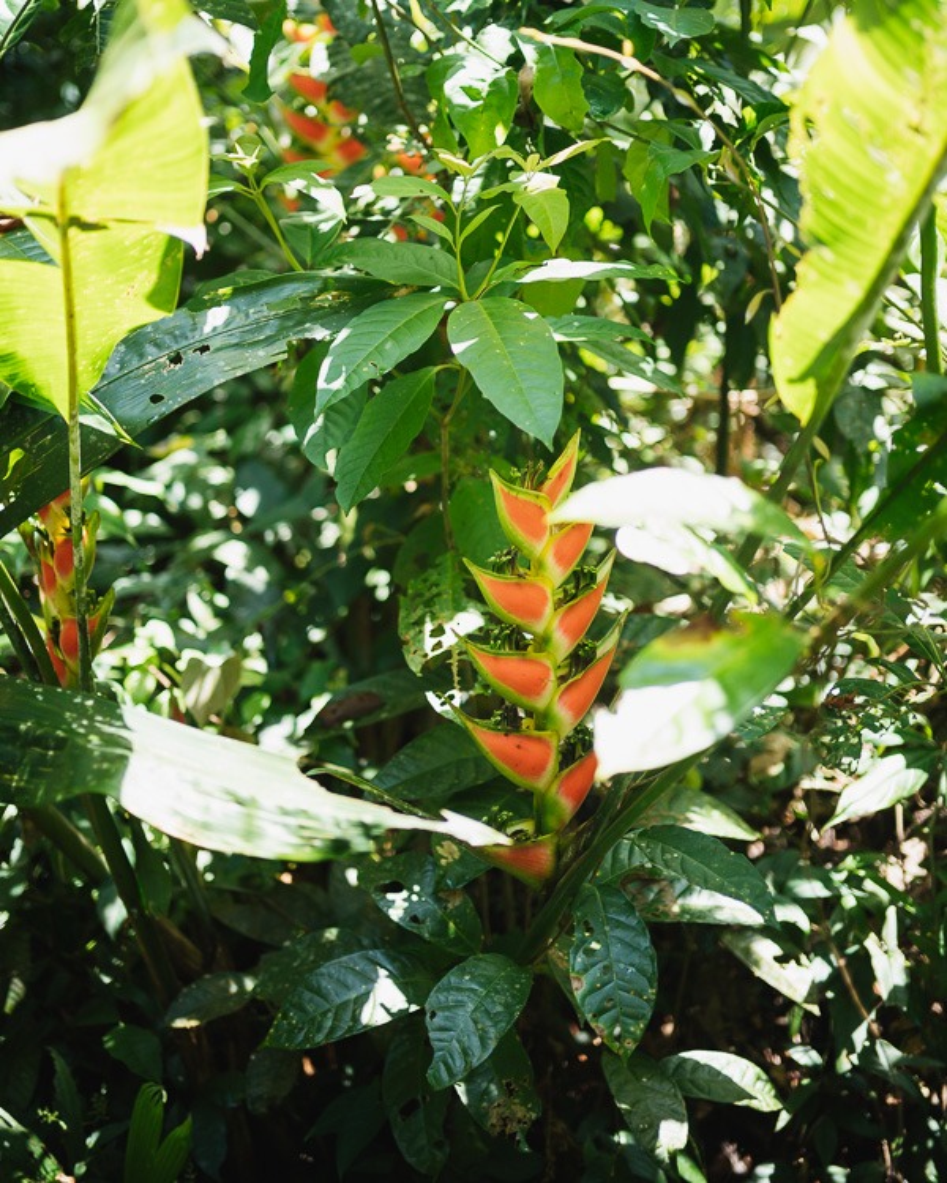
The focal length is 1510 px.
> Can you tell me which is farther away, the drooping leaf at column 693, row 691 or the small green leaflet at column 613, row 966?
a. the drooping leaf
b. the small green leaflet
b.
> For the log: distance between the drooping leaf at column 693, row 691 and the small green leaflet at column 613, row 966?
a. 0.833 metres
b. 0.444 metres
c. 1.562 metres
b.
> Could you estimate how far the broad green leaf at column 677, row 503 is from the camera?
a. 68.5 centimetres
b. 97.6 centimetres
b.
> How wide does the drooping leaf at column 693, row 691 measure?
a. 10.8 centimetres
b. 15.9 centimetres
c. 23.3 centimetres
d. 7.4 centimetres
d.
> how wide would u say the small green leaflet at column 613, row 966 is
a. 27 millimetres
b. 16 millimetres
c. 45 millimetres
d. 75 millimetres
d.
